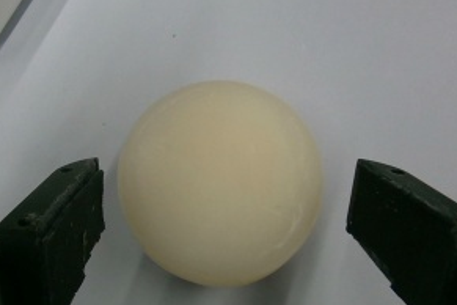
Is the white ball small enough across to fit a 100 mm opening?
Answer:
yes
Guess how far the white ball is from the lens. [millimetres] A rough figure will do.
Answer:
105
